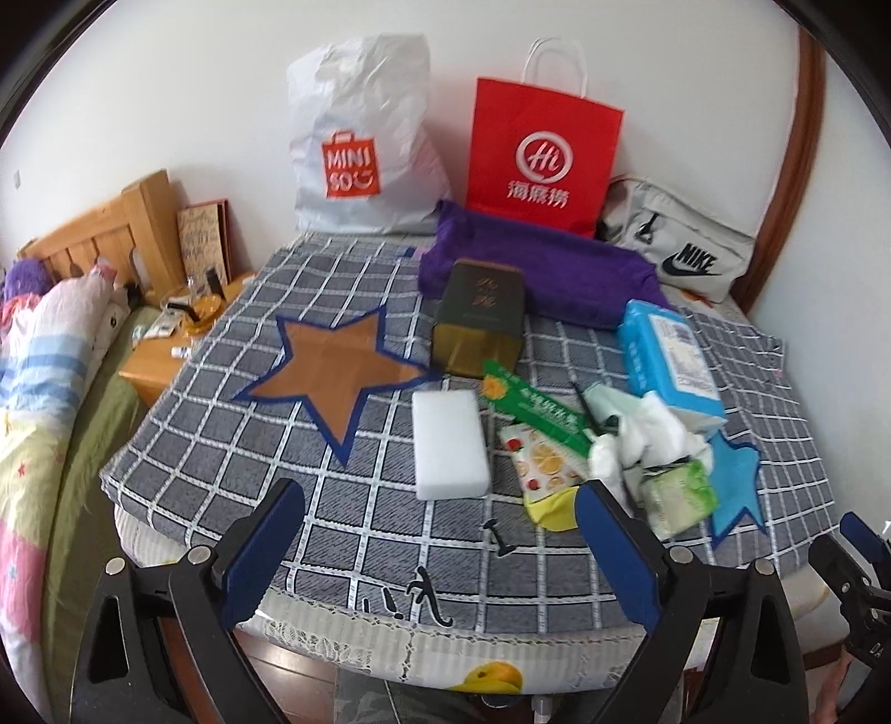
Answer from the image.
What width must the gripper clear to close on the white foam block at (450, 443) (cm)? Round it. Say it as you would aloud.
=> Five centimetres
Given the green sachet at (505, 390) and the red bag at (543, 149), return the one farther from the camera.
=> The red bag
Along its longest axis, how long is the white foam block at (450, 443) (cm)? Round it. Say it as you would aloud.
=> Eight centimetres
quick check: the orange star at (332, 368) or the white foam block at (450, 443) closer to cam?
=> The white foam block
